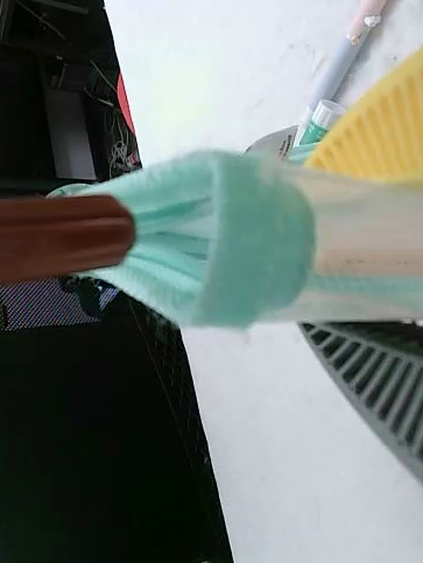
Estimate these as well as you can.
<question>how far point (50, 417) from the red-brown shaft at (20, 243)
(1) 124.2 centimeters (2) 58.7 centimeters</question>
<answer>2</answer>
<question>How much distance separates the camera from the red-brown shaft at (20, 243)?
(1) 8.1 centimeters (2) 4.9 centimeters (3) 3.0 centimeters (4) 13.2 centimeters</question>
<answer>1</answer>
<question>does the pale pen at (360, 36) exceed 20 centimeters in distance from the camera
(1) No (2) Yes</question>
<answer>2</answer>
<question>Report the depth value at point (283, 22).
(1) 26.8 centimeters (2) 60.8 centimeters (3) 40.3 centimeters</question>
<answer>3</answer>
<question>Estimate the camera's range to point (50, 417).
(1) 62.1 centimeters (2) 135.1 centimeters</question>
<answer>1</answer>
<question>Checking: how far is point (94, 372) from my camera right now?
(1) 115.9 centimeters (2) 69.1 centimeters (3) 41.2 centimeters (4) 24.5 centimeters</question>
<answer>2</answer>
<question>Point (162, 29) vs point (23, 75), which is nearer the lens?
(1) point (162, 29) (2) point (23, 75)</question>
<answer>1</answer>
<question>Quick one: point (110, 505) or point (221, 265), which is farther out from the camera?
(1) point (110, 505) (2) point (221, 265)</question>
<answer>1</answer>
